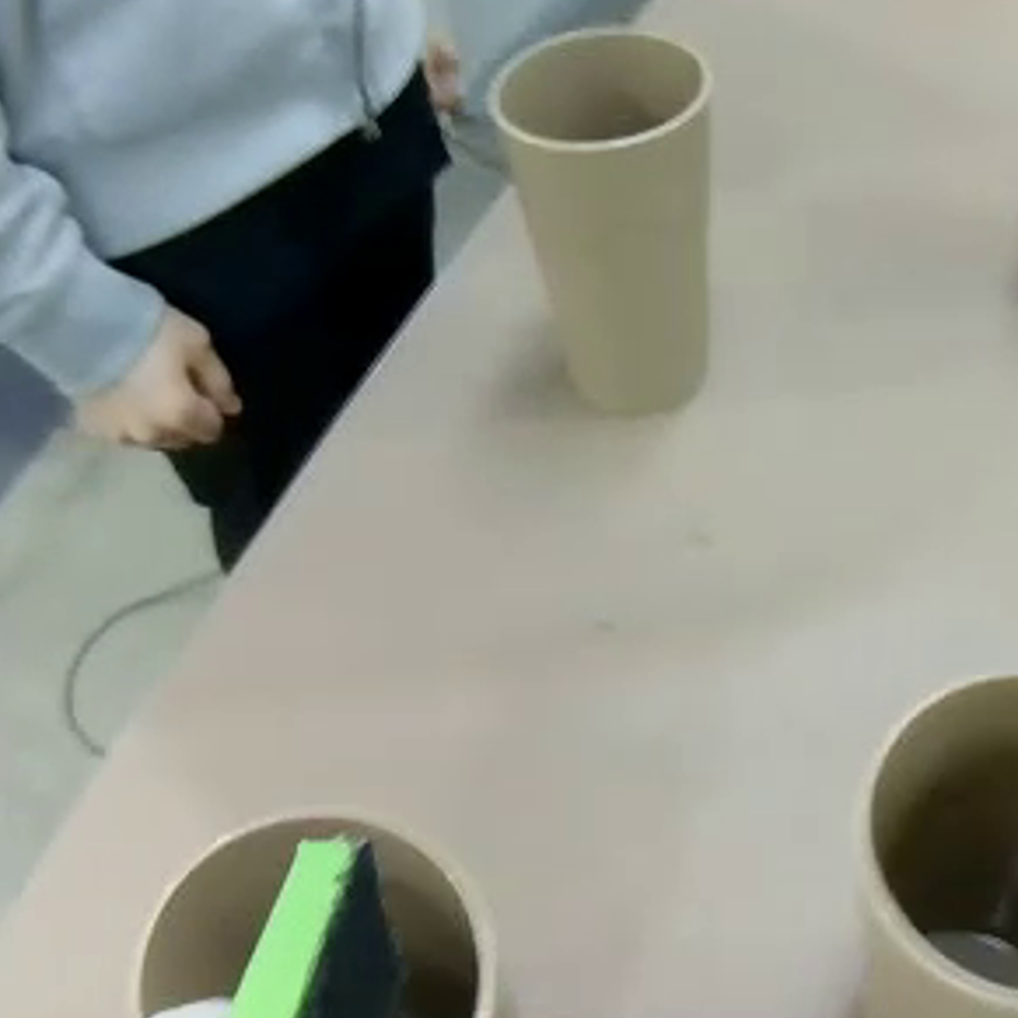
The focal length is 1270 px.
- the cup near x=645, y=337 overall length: 17.0 centimeters
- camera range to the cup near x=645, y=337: 54.8 centimeters
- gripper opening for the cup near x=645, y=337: 7.5 centimeters
